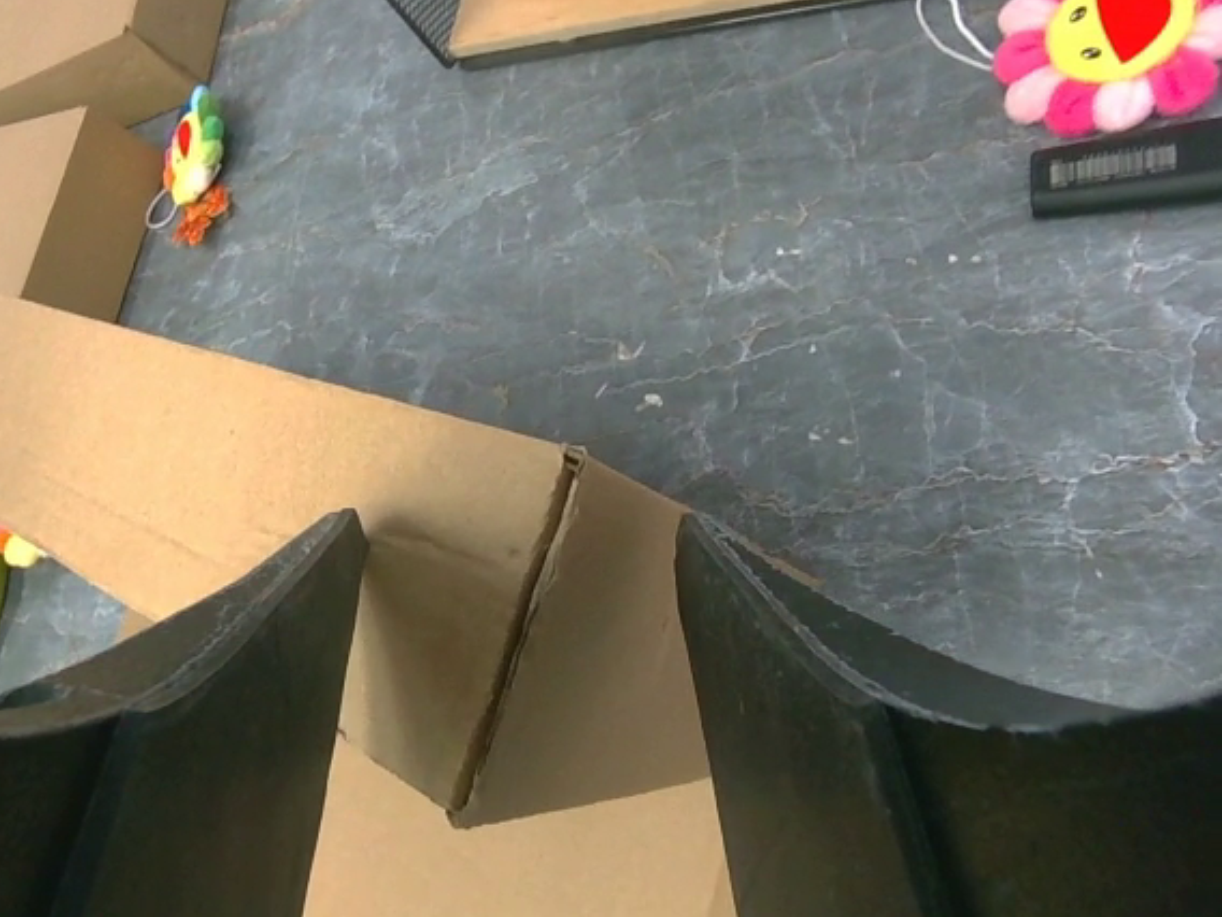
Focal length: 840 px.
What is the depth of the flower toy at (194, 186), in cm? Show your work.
Physical span: about 8.3 cm
Endpoints: (178, 242), (218, 110)
Span in pixels = sqrt((218 - 178)^2 + (242 - 110)^2) = 138 px
Depth = focal length * physical span / span in pixels = 840 * 8.3 / 138 = 50.5 cm
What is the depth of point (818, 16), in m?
0.342
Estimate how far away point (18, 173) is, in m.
0.525
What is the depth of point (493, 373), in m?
0.373
